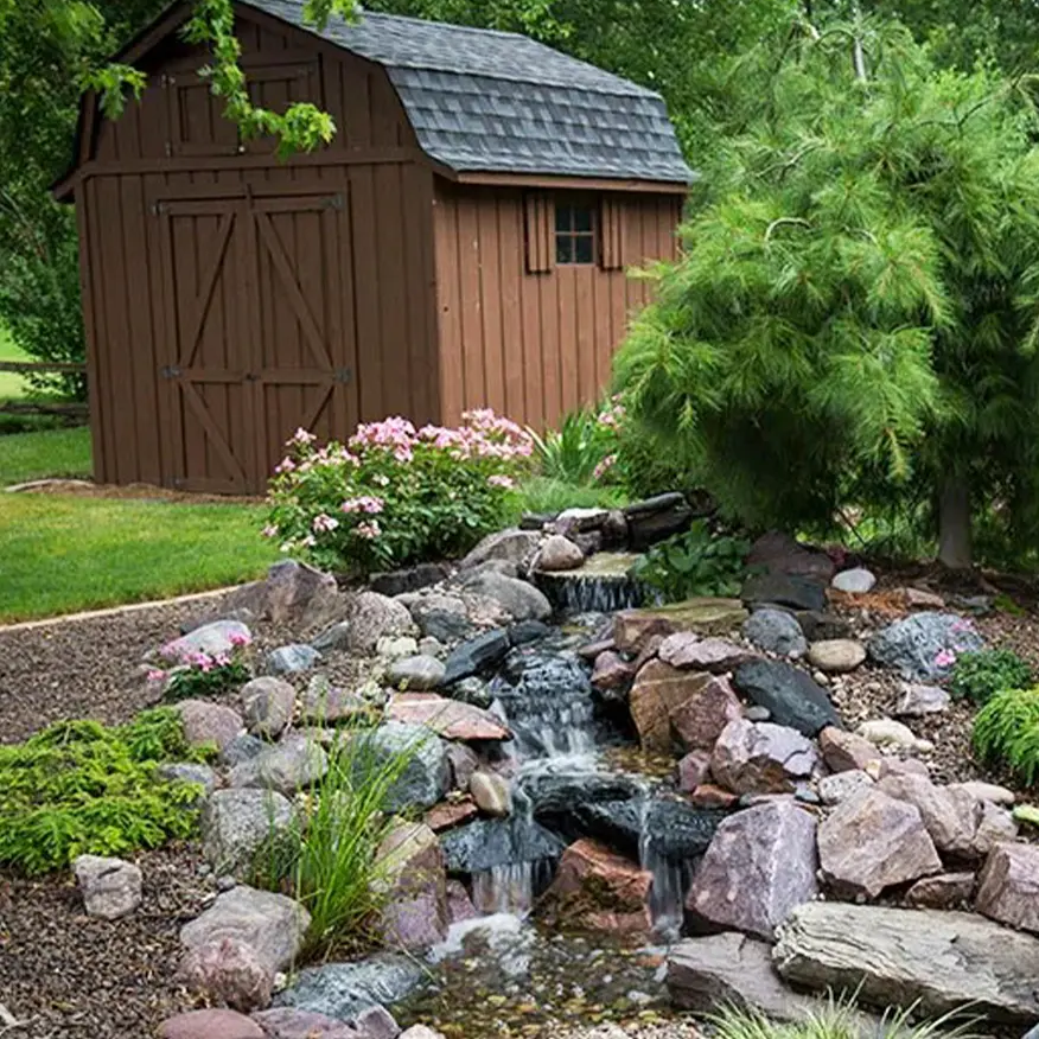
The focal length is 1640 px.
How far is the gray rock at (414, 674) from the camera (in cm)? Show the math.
Endpoints: (384, 672), (445, 672)
True span ≈ 24.8 cm
Span in the image = 445 - 384 = 61 px
Depth = focal length · true span / span in the image = 1640 · 24.8 / 61 = 666.8 cm
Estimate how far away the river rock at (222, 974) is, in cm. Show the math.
Endpoints: (180, 974), (276, 974)
True span ≈ 25.4 cm
Span in the image = 276 - 180 = 96 px
Depth = focal length · true span / span in the image = 1640 · 25.4 / 96 = 433.9 cm
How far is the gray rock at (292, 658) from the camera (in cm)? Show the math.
Endpoints: (264, 665), (321, 655)
True span ≈ 23.8 cm
Span in the image = √((321 - 264)² + (665 - 655)²) = 58 px
Depth = focal length · true span / span in the image = 1640 · 23.8 / 58 = 673.0 cm
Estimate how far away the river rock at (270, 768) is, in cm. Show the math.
Endpoints: (230, 787), (319, 743)
True span ≈ 33.1 cm
Span in the image = √((319 - 230)² + (787 - 743)²) = 99 px
Depth = focal length · true span / span in the image = 1640 · 33.1 / 99 = 548.3 cm
